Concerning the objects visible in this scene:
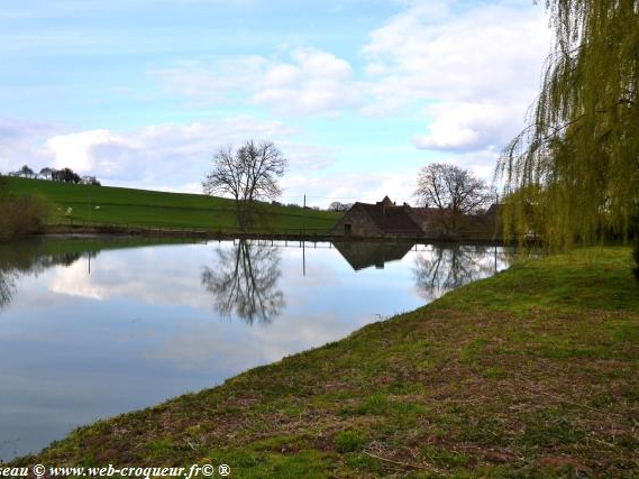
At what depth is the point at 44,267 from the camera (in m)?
29.3

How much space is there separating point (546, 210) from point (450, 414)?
7.26 meters

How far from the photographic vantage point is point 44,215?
5608 cm

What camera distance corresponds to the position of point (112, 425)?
6588mm

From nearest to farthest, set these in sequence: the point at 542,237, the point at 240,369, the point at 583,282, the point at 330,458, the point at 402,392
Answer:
the point at 330,458, the point at 402,392, the point at 240,369, the point at 542,237, the point at 583,282

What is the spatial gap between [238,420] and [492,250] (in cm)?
4437

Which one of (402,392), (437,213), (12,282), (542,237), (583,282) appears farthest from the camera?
(437,213)

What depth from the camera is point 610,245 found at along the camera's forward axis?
25.0 meters

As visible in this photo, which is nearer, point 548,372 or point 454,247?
point 548,372

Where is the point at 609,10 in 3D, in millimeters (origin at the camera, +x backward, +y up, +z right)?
(-10067, 3834, 4847)

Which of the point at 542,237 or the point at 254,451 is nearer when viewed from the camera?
the point at 254,451

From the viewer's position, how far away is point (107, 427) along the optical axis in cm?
652

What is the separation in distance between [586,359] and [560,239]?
4.41 meters

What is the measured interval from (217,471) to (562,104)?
9580 millimetres

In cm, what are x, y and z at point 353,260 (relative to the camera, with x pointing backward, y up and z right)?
(-3793, -136, 214)

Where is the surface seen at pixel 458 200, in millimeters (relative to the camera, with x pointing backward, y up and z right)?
(-62489, 4103, 14530)

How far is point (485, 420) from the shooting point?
5.36 meters

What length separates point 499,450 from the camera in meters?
4.63

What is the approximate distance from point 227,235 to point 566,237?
5215 centimetres

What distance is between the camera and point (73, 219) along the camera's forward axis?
70.2 m

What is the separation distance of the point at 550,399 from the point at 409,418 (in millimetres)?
1498

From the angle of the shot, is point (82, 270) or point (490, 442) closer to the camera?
point (490, 442)

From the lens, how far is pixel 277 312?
664 inches
